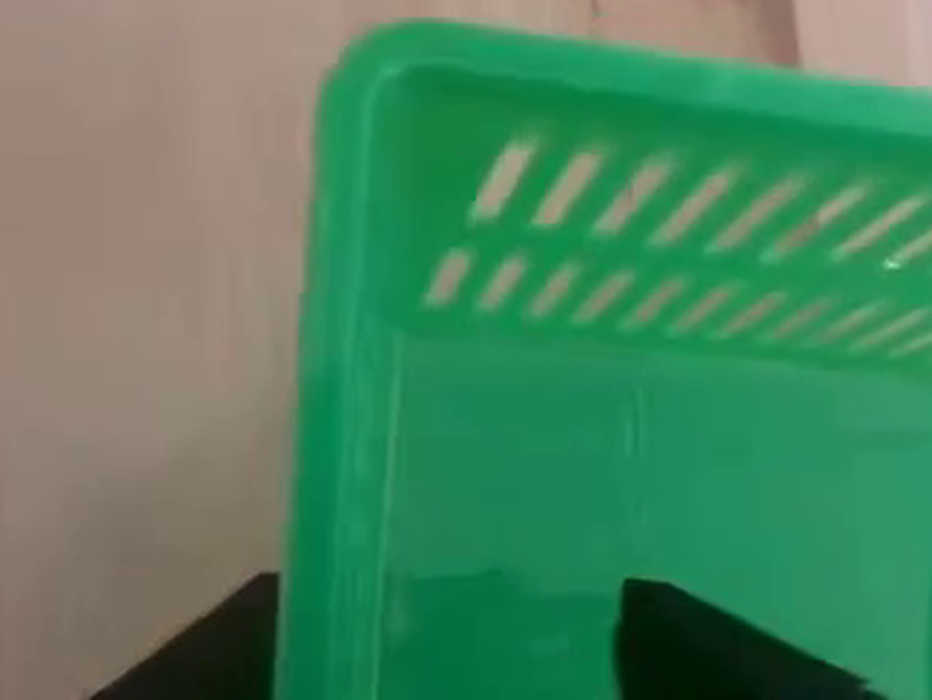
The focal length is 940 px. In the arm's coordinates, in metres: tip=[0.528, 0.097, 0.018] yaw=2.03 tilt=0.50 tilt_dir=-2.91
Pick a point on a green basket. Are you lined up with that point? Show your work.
Green basket: pixel (815, 345)
Spot straight below the gripper: (440, 600)
Error right in the picture ≈ 0.052 m
Error up in the picture ≈ 0.036 m
Picture right, in the arm's axes = (cos(yaw), sin(yaw)) = (cos(2.03), sin(2.03)) = (-0.443, 0.896)
Picture up, in the arm's axes = (-sin(yaw), cos(yaw)) = (-0.896, -0.443)
Move = error right × picture right + error up × picture up = 0.052 × (-0.443, 0.896) + 0.036 × (-0.896, -0.443) = (-0.055, 0.031) m
New position = tip + move = (0.528, 0.097) + (-0.055, 0.031) = (0.473, 0.128) m
Length of the move = √((-0.055)² + 0.031²) = 0.063 m
Lined up (within 0.02 m)? 0.063 ≥ 0.02, so no
